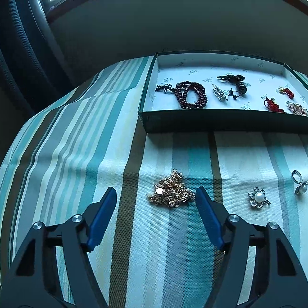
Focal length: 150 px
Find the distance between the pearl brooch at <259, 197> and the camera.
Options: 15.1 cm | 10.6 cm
10.6 cm
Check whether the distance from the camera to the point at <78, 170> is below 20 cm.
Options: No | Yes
Yes
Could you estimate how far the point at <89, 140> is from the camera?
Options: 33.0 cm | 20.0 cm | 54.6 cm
20.0 cm
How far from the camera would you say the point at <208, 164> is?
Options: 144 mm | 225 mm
144 mm
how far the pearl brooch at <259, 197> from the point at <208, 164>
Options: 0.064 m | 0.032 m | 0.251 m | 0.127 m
0.064 m
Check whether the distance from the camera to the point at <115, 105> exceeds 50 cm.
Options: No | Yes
No
